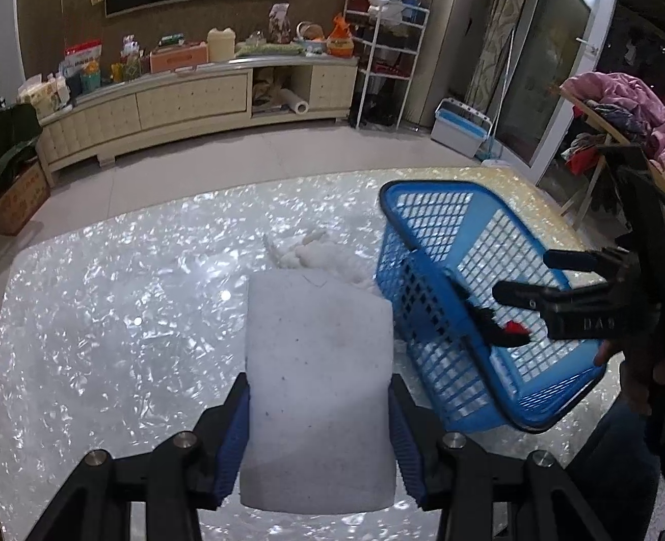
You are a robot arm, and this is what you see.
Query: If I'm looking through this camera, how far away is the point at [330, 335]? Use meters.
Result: 0.113 m.
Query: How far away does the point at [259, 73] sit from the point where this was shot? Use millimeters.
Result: 1472 mm.
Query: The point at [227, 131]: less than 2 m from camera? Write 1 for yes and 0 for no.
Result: 1
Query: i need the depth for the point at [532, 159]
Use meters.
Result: 1.712 m.
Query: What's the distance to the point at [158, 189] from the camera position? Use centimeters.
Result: 114.7 cm.
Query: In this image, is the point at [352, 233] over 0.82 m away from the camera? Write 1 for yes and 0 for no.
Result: 0
